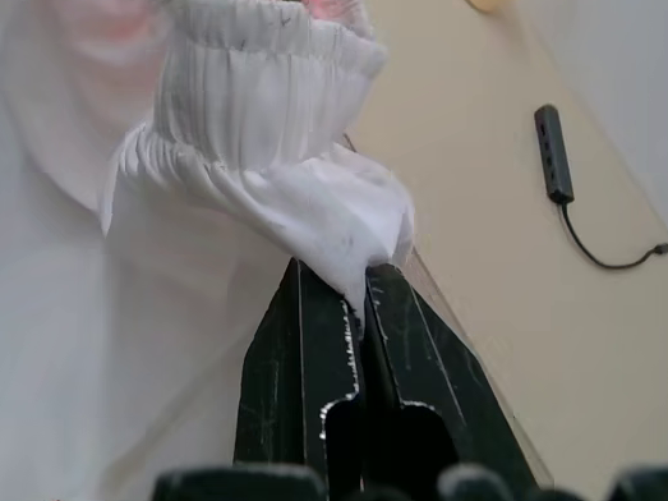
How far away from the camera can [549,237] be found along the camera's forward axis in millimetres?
481

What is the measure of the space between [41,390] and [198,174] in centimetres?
16.9

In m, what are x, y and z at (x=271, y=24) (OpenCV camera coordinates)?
(-0.009, -0.033, 0.072)

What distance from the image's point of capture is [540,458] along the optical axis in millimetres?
361

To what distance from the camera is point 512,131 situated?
531mm

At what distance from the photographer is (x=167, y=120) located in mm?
79

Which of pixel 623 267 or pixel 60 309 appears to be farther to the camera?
pixel 623 267

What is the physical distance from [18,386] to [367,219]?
18.7cm

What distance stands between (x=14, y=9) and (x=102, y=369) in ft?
0.473

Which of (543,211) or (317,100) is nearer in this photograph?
(317,100)

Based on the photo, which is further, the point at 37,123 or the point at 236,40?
the point at 37,123

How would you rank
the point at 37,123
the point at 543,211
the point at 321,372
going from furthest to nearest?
the point at 543,211
the point at 37,123
the point at 321,372

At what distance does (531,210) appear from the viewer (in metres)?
0.484

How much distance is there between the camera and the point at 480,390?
0.063 metres

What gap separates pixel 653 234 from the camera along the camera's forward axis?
1.981ft

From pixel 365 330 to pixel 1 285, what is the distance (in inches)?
7.87

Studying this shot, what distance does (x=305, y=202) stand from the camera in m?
0.075

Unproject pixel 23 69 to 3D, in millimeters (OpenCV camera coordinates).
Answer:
(-117, -68, 179)

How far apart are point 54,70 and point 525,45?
619 mm

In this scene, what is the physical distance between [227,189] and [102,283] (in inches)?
6.77

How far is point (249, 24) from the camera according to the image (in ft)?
0.236

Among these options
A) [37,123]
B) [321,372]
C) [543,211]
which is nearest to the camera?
[321,372]

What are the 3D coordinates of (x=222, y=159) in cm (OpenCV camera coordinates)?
(-1.7, -1.4, 7.8)
